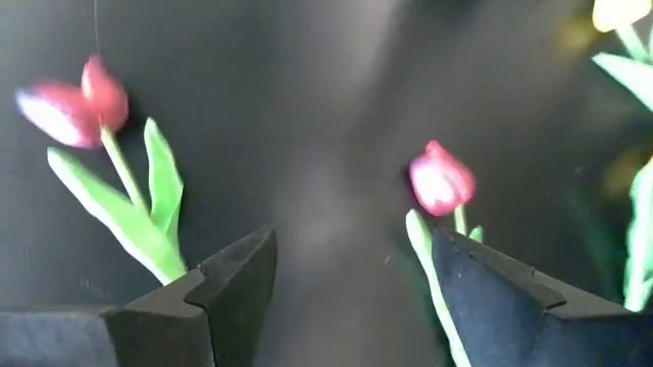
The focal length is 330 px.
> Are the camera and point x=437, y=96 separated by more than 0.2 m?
yes
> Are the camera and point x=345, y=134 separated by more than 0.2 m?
yes
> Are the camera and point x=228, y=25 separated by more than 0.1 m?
yes
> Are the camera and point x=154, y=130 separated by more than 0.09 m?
yes
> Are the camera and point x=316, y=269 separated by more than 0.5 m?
no
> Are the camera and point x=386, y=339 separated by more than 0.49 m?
no
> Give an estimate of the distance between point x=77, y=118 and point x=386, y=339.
approximately 0.232 m
